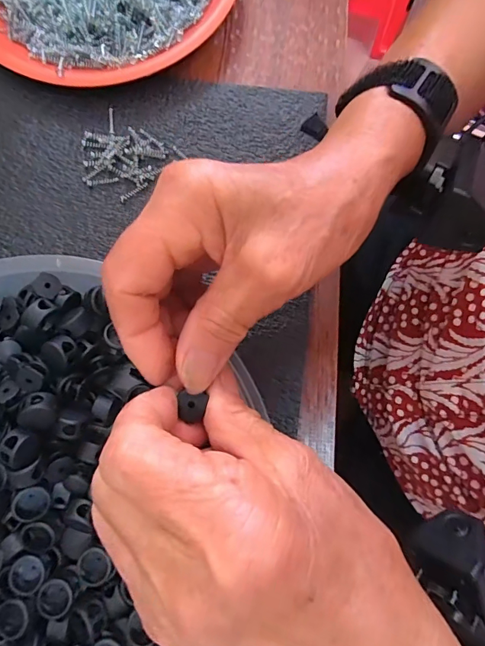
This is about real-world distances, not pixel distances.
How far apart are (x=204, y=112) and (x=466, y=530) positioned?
27.4cm

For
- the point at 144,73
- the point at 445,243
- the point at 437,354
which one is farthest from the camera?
the point at 437,354

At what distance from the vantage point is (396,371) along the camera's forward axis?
1.011 feet

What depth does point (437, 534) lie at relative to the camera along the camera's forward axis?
201mm

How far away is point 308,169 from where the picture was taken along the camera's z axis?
151mm

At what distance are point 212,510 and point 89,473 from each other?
130 millimetres

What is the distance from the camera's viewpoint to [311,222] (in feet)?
0.471

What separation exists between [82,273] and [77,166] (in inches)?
3.34

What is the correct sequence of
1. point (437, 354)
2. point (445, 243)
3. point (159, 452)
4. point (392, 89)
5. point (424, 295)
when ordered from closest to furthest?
point (159, 452), point (392, 89), point (445, 243), point (437, 354), point (424, 295)

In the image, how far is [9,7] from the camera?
0.253m

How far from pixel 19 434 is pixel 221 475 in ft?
0.422

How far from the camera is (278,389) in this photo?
9.64 inches

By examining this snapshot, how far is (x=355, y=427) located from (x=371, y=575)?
31.2 centimetres

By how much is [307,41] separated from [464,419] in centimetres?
28.2

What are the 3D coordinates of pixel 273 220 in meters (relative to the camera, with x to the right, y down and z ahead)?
(0.011, -0.036, 0.140)

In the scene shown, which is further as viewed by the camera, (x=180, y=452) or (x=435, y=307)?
(x=435, y=307)

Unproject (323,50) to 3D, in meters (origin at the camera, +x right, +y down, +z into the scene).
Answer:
(0.059, -0.199, 0.283)

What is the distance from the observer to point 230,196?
0.445ft

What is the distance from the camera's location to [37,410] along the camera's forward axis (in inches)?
7.88

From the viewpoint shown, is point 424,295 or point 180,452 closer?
point 180,452

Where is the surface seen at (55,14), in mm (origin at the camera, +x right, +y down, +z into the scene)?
(-119, -196, 247)

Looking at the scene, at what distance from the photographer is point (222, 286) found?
0.153 metres

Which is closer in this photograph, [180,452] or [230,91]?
[180,452]
